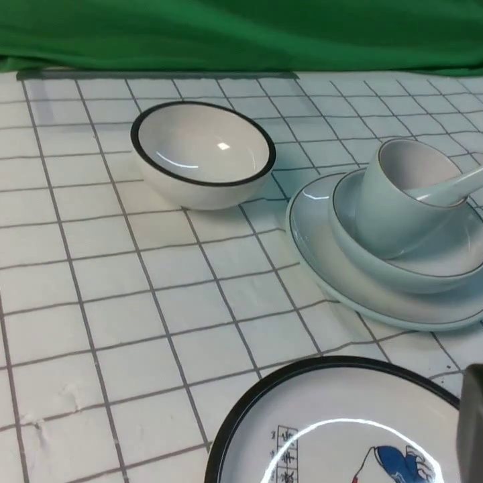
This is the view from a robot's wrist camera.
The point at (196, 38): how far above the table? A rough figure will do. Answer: 3 cm.
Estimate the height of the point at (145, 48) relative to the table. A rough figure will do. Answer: 2 cm.
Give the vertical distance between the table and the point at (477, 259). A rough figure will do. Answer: 5 cm.
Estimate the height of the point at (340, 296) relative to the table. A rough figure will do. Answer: 2 cm.
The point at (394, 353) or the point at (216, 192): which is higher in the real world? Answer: The point at (216, 192).
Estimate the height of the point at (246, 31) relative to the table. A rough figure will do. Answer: 4 cm.
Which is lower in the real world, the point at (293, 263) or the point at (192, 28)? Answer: The point at (293, 263).
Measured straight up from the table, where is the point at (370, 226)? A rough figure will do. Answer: 5 cm.
